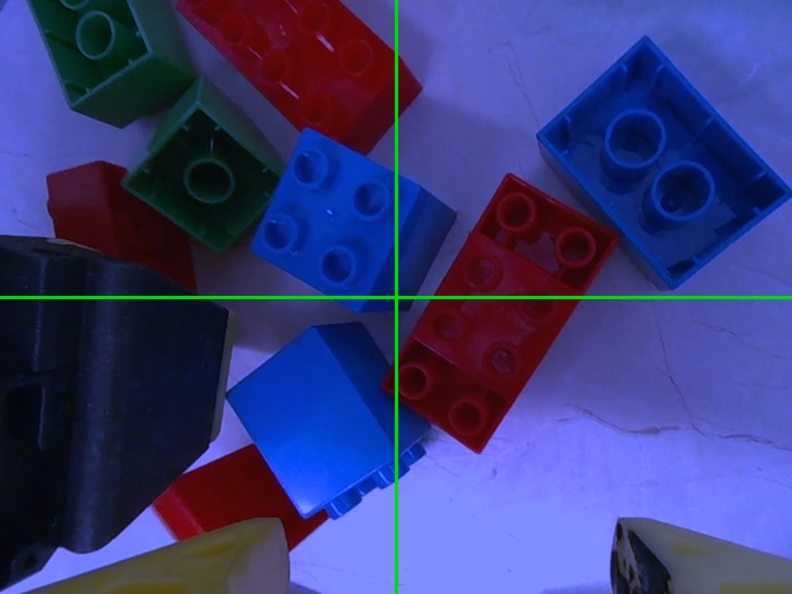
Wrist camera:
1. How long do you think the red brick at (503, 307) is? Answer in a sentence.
Based on the photo, the length of the red brick at (503, 307) is estimated at 2.4 inches.
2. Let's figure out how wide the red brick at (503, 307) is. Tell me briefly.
In reality, the red brick at (503, 307) is 1.2 inches wide.
